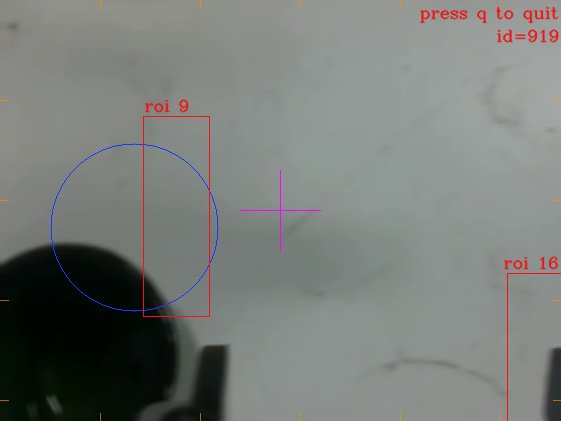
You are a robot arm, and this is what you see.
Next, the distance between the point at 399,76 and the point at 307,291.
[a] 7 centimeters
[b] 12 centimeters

[b] 12 centimeters

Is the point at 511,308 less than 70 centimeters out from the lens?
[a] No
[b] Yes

[b] Yes

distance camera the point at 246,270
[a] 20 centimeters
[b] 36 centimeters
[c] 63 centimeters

[b] 36 centimeters

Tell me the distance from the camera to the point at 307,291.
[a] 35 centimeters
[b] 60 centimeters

[a] 35 centimeters

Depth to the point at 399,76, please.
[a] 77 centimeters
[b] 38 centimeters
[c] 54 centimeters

[b] 38 centimeters

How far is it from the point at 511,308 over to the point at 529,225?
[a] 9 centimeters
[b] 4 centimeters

[b] 4 centimeters

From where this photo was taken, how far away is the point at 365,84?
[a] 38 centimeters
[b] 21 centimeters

[a] 38 centimeters

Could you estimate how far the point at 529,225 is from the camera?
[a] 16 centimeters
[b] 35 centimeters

[b] 35 centimeters

